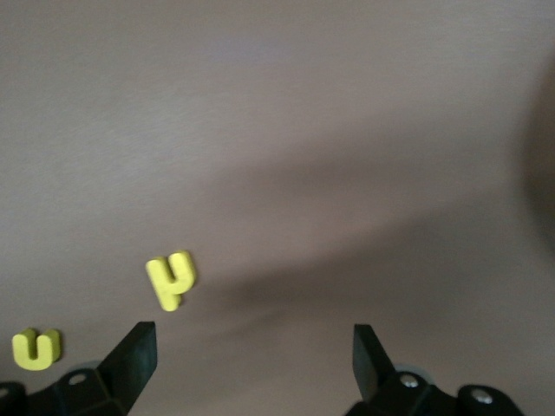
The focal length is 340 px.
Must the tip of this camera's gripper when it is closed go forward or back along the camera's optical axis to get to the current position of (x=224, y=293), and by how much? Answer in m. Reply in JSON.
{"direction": "forward", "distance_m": 0.045}

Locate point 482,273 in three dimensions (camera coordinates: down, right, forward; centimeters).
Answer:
(4.0, 12.7, 20.8)

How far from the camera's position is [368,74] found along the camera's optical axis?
0.615ft

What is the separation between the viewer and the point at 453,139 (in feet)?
0.64

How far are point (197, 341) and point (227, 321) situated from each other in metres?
0.03

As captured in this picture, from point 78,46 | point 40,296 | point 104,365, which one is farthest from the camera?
point 40,296

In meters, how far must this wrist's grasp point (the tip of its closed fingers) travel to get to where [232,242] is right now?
0.06

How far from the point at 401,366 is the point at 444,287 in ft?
0.20

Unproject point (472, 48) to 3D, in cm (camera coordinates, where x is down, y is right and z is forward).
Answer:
(-9.0, 10.7, 18.5)

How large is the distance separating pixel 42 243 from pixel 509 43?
295 millimetres

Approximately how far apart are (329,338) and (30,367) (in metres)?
0.19

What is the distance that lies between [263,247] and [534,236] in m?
0.17

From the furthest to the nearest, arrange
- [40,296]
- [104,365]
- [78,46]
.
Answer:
[40,296]
[78,46]
[104,365]

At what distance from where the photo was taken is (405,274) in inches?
8.18

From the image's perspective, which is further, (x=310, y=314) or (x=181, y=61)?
(x=310, y=314)

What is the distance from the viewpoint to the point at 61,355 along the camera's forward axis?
0.21 metres

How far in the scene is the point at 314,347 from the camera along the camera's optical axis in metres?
0.22

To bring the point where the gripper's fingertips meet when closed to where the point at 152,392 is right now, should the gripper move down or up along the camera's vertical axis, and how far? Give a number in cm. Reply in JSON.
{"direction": "down", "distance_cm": 6.1}

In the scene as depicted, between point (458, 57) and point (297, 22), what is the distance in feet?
0.30

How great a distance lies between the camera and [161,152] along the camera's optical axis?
0.19 metres

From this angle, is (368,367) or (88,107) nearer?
(368,367)

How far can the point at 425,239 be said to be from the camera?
0.670ft

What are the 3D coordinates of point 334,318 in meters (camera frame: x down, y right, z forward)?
(0.069, 0.035, 0.212)

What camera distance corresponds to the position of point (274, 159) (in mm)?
195

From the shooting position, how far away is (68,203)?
19.8cm

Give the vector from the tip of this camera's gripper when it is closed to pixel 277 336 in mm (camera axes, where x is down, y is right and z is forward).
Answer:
(22, 10, 50)

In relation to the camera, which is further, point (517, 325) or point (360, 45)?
point (517, 325)
